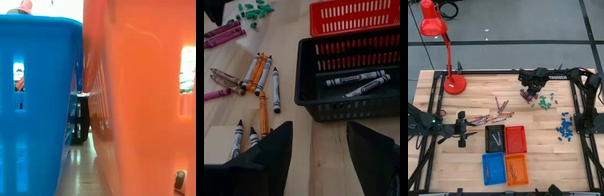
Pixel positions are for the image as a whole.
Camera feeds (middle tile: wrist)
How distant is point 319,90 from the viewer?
0.787 ft

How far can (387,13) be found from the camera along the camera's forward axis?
0.988ft

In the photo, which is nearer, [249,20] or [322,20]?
[322,20]

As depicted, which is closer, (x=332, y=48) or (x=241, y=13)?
(x=332, y=48)

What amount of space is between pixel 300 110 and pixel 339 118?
0.055 meters

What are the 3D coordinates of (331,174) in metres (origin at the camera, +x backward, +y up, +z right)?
(-0.166, -0.073, 0.028)

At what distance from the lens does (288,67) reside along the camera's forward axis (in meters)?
0.291

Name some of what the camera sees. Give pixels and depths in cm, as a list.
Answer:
- black basket (365, 109): 17.4 cm

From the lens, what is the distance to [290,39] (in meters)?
0.349

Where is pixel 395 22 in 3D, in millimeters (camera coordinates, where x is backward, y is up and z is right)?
(-299, 132, 162)

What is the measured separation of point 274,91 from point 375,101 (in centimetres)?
13.7

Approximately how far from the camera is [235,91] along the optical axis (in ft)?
0.871

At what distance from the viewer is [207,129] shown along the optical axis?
0.762ft

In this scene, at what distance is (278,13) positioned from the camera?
449 mm

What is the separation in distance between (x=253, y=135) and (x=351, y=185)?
4.62 inches

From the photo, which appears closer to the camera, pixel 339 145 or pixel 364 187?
pixel 364 187

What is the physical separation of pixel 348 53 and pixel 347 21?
0.364 ft

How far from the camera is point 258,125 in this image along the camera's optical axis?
0.221 m
